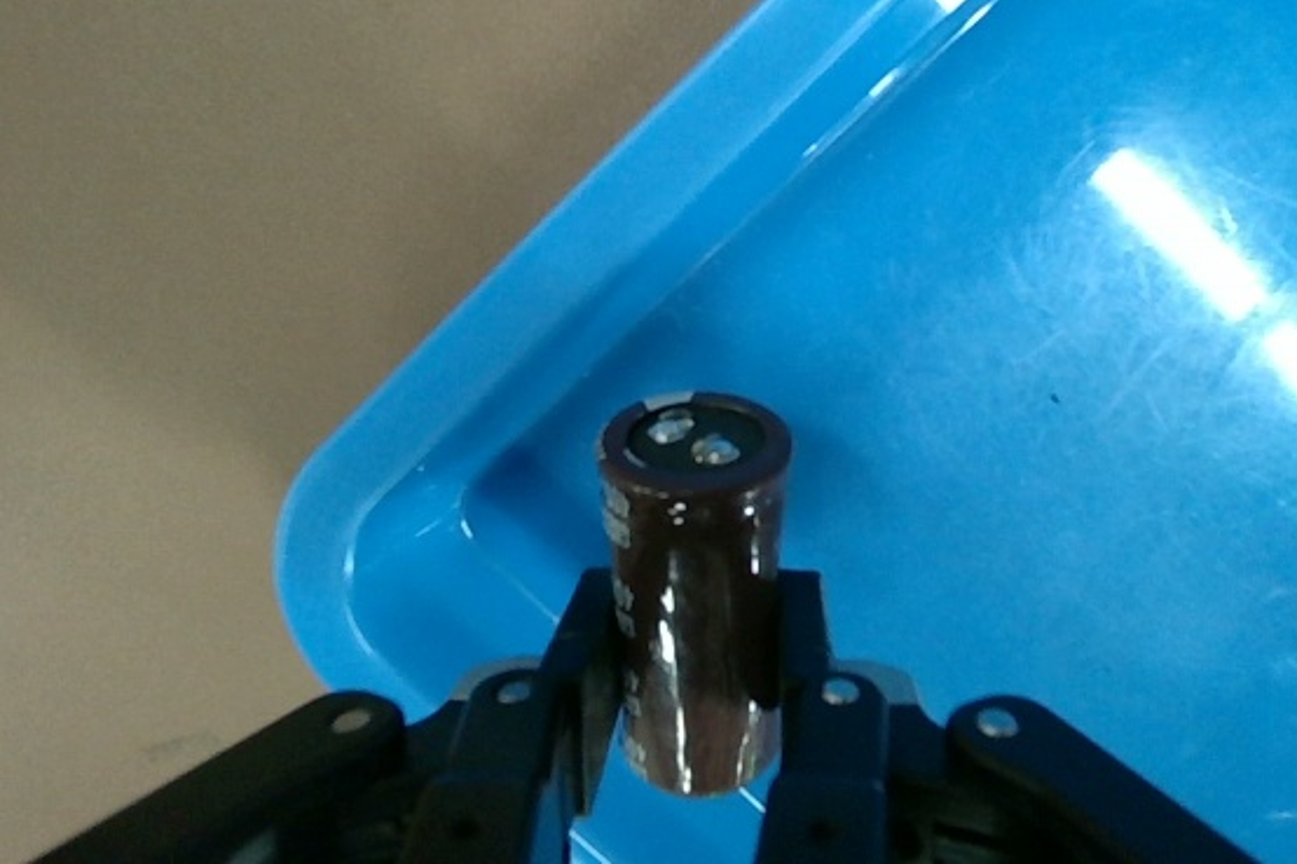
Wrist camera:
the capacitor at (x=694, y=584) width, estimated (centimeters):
2.5
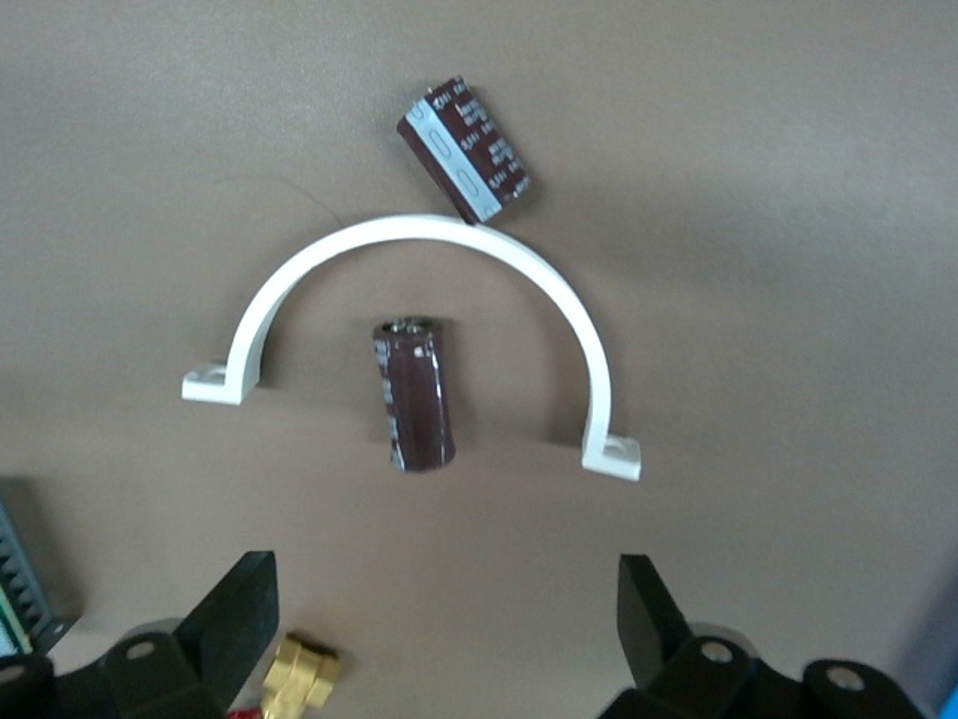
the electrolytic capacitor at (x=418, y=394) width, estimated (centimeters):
2.5
